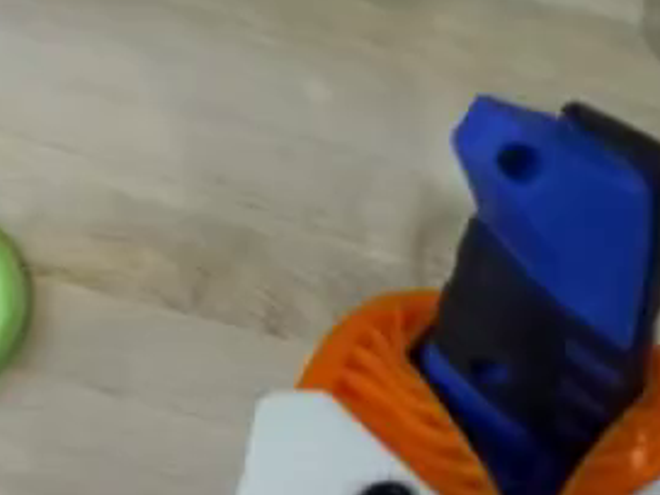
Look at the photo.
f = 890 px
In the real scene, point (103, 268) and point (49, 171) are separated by 5.3 cm, point to point.
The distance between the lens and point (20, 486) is 45.5 cm.
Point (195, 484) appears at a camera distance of 43.8 cm.
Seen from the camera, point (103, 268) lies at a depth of 45.3 cm.
